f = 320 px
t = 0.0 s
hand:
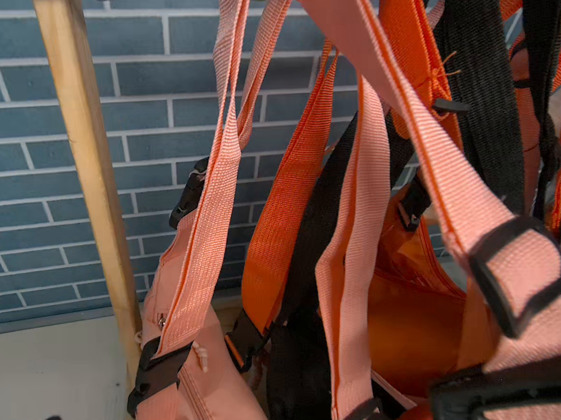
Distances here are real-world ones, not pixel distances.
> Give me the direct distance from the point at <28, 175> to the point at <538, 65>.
approx. 0.50 m
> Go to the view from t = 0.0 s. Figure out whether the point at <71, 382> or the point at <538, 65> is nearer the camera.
the point at <538, 65>
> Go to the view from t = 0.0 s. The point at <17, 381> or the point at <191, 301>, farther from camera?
the point at <17, 381>
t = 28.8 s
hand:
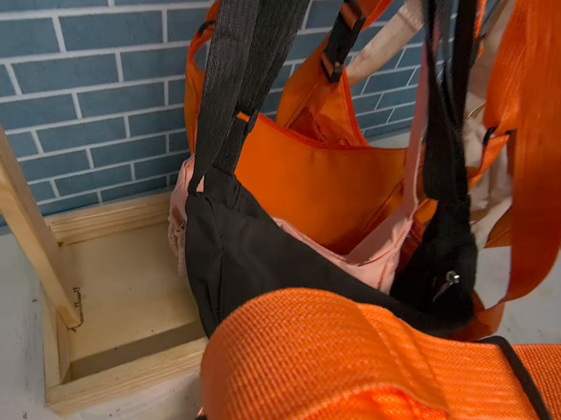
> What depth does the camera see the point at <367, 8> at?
approx. 0.34 m
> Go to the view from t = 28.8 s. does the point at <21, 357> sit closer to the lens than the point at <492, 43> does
yes
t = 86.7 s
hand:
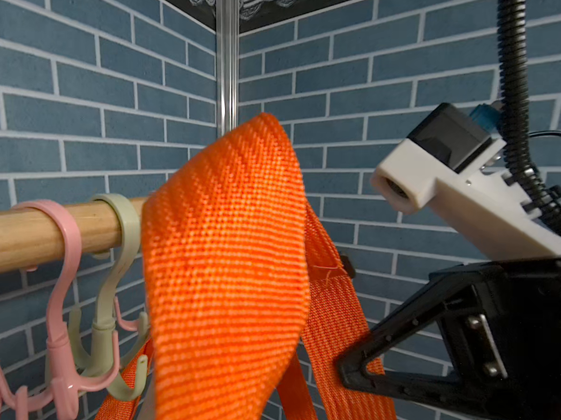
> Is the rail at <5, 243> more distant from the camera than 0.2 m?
no
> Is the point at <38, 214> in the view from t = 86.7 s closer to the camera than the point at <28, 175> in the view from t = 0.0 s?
yes
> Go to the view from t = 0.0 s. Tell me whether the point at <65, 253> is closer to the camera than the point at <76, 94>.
no
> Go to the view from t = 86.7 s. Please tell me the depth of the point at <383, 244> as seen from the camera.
approx. 0.59 m
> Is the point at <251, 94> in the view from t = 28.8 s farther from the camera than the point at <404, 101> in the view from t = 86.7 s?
no
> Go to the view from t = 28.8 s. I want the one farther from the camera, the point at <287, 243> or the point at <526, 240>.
the point at <526, 240>
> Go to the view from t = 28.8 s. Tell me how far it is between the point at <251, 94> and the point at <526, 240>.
approx. 0.27 m
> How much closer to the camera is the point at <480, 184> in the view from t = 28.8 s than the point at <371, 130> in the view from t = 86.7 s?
0.16 m
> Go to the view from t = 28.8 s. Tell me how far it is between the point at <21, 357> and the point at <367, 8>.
approx. 0.50 m
